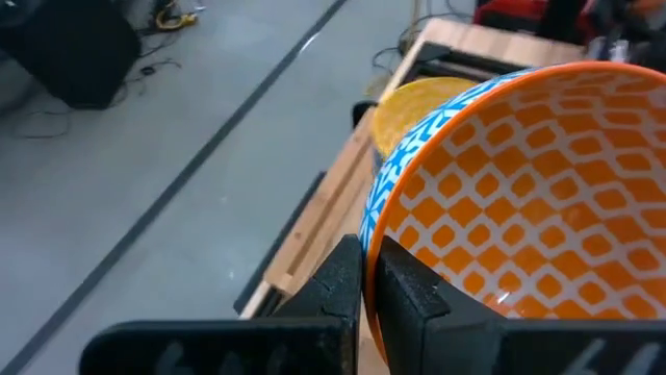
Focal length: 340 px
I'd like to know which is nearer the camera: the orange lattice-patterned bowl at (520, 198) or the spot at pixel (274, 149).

orange lattice-patterned bowl at (520, 198)

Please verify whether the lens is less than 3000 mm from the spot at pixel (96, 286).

Yep

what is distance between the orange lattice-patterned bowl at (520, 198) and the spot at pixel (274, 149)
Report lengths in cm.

166.4

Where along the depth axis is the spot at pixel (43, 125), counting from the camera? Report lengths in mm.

2053

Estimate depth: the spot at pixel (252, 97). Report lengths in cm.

196.3

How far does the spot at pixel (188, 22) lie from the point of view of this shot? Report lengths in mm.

2435

